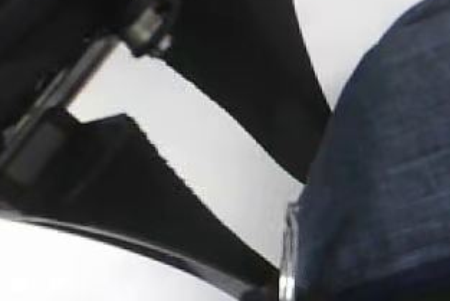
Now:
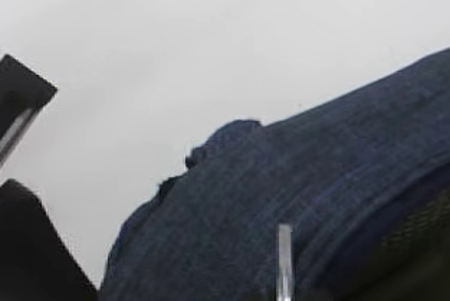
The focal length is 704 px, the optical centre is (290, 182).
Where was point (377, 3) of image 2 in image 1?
out of view
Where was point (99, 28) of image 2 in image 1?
out of view
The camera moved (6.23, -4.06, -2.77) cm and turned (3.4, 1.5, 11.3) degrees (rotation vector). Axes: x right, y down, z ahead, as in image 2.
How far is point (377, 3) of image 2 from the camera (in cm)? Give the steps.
Match in image 1: out of view, so can't triangulate
Depth ≈ 49.1 cm
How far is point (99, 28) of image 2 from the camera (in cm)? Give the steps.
Match in image 1: out of view, so can't triangulate
Depth ≈ 50.8 cm
